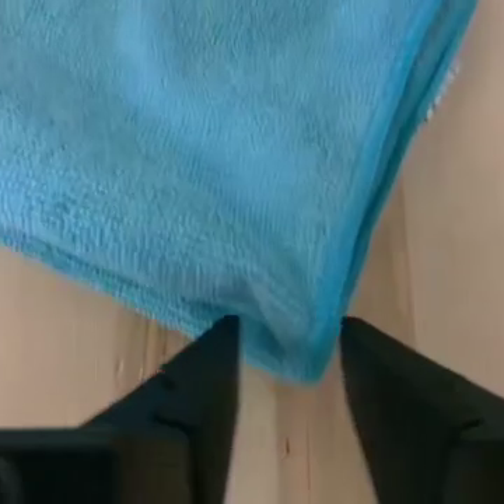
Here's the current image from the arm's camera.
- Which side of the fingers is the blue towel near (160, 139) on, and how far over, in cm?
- Left 3.5 centimetres.
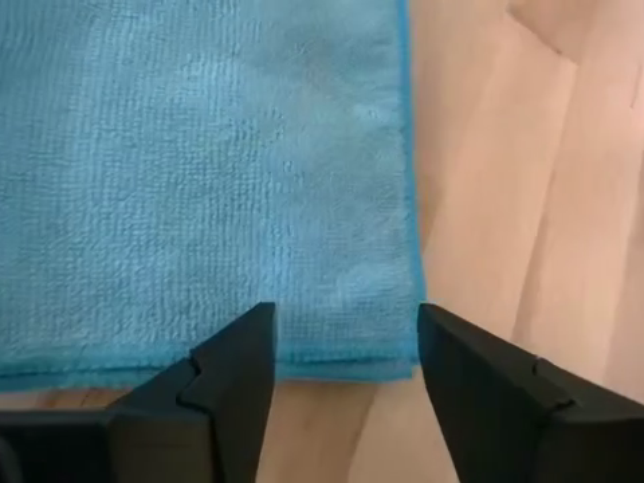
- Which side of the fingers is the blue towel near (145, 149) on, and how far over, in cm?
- Left 5.6 centimetres.
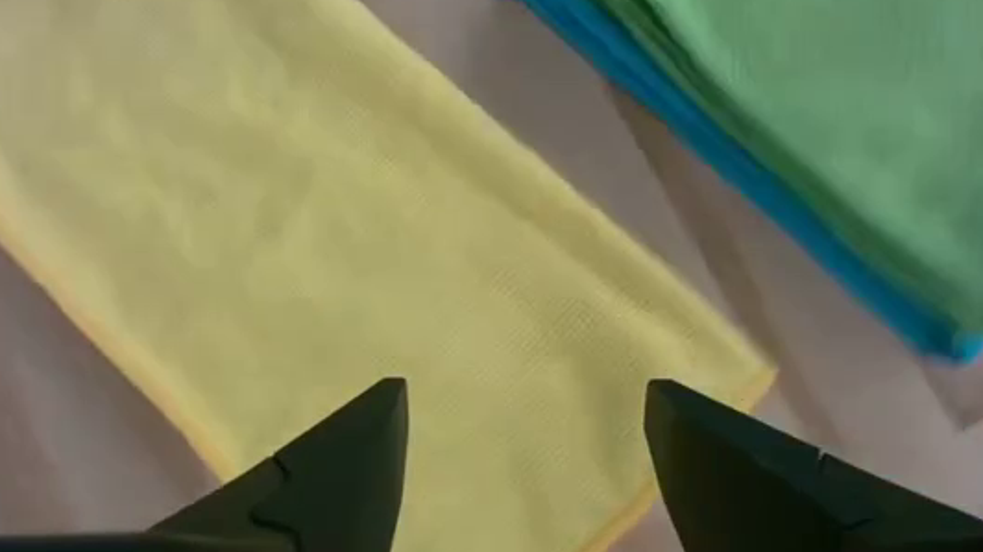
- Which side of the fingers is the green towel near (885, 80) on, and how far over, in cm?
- Right 10.7 centimetres.
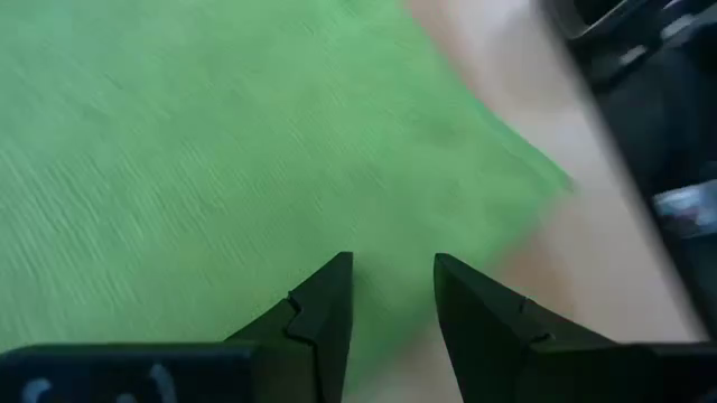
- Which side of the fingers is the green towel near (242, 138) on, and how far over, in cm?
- Left 4.9 centimetres.
